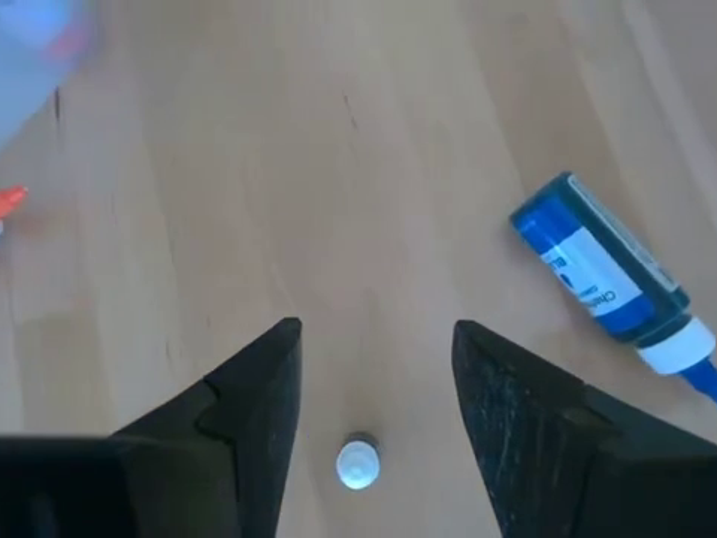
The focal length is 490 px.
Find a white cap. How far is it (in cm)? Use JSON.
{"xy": [357, 461], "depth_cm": 20.1}
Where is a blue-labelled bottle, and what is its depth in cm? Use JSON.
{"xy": [610, 274], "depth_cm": 20.5}
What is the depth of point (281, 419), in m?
0.087
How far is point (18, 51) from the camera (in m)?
0.250
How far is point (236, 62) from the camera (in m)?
0.280
